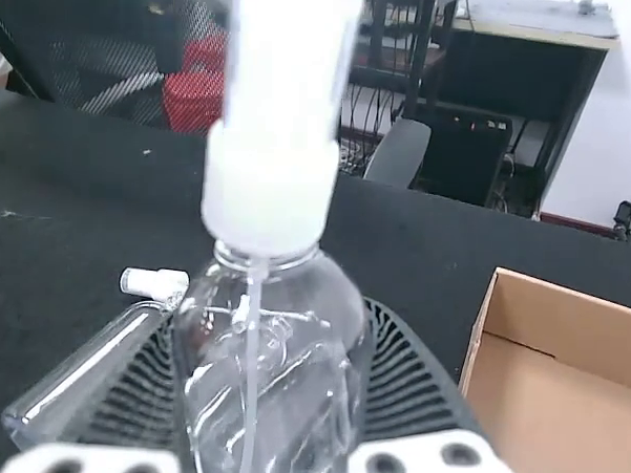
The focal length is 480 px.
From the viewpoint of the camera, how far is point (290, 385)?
102 mm

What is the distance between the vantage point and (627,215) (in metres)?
1.506

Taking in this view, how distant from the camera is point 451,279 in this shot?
37.7cm

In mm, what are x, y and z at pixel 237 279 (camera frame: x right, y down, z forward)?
(-16, 9, 99)

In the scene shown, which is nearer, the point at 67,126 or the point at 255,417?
the point at 255,417

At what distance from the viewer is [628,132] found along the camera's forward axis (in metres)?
1.488

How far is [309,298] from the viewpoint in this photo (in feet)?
0.336

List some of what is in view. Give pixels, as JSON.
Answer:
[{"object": "clear round bottle", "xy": [272, 368]}]

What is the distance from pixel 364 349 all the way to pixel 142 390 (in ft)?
0.152

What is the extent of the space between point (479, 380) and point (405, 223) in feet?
0.507

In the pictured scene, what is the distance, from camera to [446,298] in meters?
0.362

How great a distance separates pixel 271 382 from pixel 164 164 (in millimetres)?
424

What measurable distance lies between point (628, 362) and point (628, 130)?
4.731 feet

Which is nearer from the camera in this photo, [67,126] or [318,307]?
[318,307]

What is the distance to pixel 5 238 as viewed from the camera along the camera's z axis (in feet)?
1.237

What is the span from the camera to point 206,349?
10.2 cm

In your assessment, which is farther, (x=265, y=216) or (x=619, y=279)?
(x=619, y=279)

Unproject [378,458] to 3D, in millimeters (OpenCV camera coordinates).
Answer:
(10, 36, 79)
